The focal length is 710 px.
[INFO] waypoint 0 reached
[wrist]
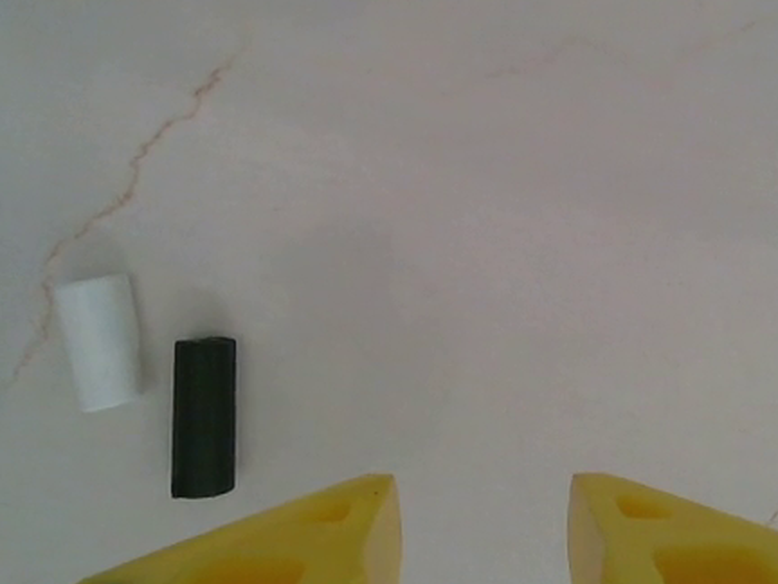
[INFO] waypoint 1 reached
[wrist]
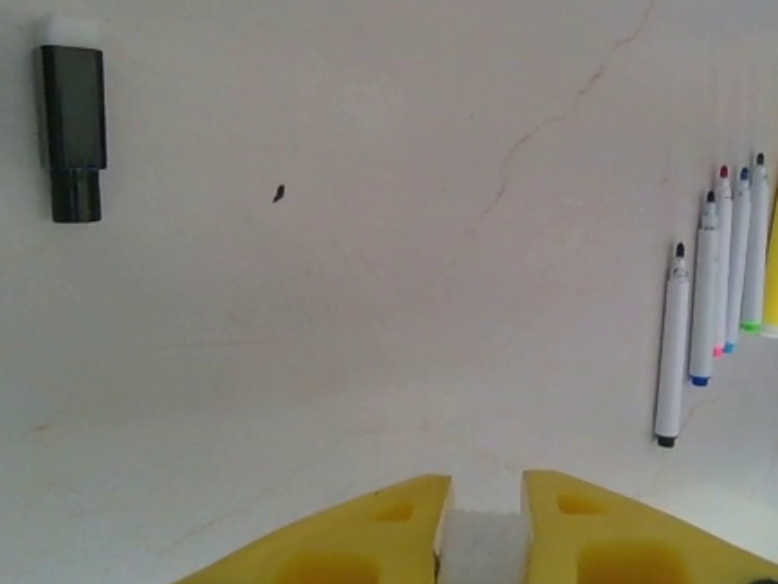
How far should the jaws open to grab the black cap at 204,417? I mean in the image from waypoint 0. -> I'd estimate 1.4 centimetres.
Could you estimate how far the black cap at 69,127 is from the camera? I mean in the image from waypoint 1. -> Depth: 13.8 centimetres.
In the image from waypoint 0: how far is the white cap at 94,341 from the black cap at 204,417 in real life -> My estimate is 3.1 centimetres.
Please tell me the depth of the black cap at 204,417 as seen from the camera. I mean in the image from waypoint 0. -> Around 17.2 centimetres.
